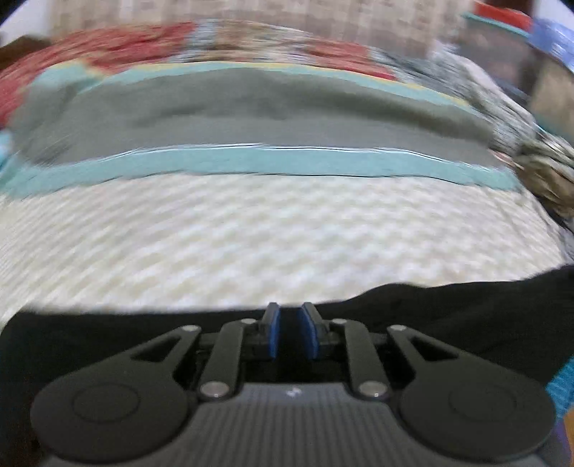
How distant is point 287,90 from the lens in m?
0.515

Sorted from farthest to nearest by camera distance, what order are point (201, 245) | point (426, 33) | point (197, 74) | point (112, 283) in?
1. point (426, 33)
2. point (197, 74)
3. point (201, 245)
4. point (112, 283)

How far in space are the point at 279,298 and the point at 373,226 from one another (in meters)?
0.164

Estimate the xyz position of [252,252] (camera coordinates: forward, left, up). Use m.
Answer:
(0.285, 0.044, -0.007)

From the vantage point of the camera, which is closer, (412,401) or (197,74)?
(412,401)

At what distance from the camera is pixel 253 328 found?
10.4cm

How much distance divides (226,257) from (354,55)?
0.980 meters

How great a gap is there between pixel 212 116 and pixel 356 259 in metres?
0.437

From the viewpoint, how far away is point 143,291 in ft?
0.755

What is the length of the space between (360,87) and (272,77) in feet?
0.666

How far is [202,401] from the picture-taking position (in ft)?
0.181

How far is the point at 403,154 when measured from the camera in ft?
1.543

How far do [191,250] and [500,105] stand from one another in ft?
3.603

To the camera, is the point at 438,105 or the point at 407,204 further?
the point at 438,105

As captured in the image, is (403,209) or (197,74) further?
(197,74)

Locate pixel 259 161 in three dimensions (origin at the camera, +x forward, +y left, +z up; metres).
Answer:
(0.415, 0.056, 0.137)

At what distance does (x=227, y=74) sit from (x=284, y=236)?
0.436 metres

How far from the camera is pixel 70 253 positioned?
24.9 centimetres

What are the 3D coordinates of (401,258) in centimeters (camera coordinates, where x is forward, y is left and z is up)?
(30.1, -12.8, -1.4)

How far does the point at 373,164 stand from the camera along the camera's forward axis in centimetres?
43.8

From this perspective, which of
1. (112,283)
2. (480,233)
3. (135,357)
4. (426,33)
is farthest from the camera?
(426,33)

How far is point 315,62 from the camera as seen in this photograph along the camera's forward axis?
634 millimetres

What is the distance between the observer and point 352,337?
8.9cm
